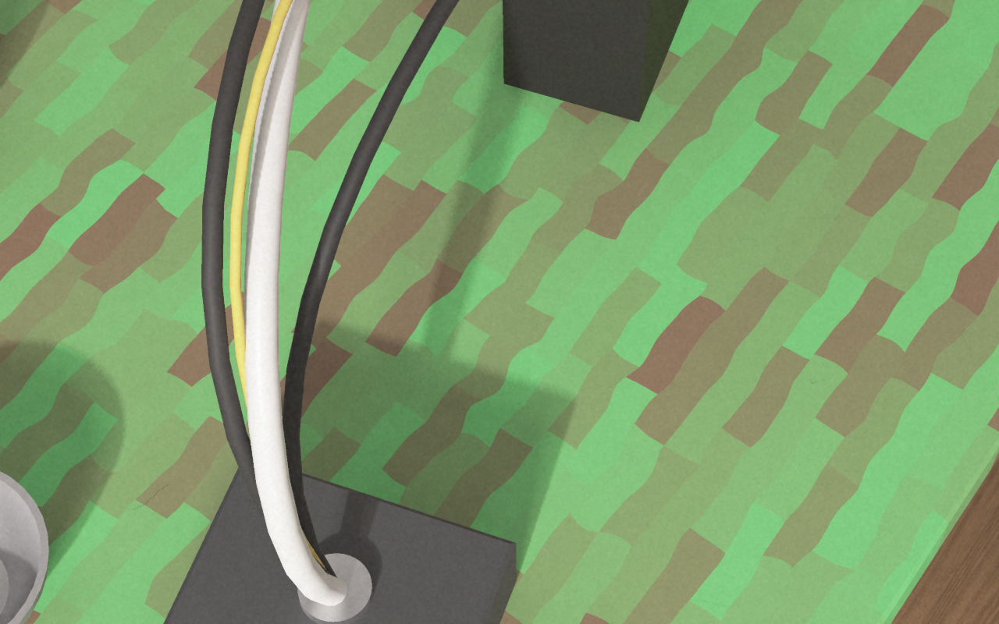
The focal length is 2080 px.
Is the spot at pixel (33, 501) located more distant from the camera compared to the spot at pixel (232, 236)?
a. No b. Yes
b
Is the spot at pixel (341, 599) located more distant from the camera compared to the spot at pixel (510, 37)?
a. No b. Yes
a
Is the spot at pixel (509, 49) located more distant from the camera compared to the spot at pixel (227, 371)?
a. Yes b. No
a
